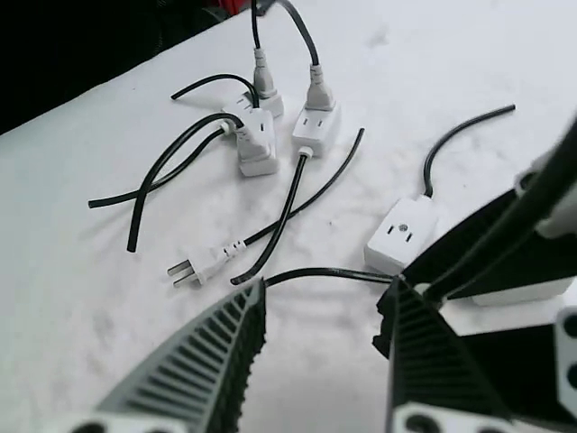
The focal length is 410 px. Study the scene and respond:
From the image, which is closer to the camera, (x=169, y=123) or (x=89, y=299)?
(x=89, y=299)

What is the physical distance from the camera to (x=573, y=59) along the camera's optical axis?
0.334 metres

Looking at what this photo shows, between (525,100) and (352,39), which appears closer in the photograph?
(525,100)

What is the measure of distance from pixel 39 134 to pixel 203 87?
181 millimetres

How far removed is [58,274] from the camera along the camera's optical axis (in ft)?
1.020

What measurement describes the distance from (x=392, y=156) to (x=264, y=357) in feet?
0.571

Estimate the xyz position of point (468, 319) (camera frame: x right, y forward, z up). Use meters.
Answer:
(0.098, 0.226, -0.056)

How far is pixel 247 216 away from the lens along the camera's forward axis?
0.304 meters

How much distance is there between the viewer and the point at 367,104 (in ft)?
1.157

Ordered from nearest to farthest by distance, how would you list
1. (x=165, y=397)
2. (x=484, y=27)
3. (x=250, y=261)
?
(x=165, y=397)
(x=250, y=261)
(x=484, y=27)

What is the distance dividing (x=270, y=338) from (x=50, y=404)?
0.142 m

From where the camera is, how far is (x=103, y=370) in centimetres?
25.5

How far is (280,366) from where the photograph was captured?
23.2 cm

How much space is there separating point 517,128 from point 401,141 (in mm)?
83

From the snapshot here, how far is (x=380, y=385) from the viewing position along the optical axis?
8.46 inches

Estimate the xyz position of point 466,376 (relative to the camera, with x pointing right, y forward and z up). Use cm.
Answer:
(3.7, 8.5, -3.3)

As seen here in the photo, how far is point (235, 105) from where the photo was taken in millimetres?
345
